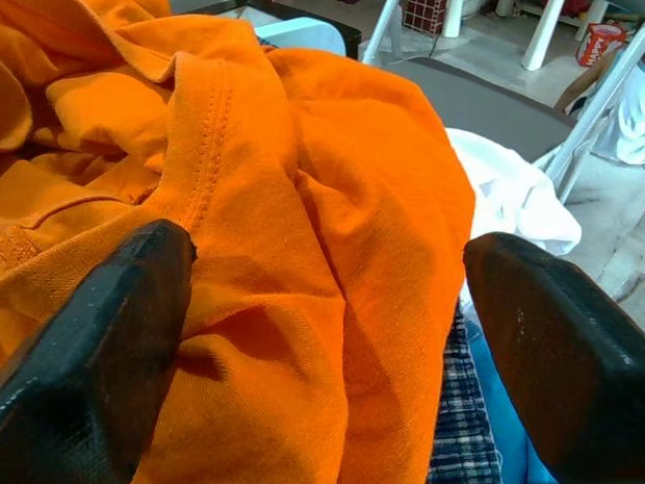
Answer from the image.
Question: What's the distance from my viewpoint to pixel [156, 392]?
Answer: 76 millimetres

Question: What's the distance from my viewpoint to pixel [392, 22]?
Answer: 828 millimetres

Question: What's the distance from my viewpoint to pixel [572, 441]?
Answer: 64 millimetres

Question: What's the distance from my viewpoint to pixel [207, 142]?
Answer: 110 millimetres

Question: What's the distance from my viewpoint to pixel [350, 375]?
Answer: 97 millimetres

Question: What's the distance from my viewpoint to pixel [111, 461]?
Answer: 64 millimetres

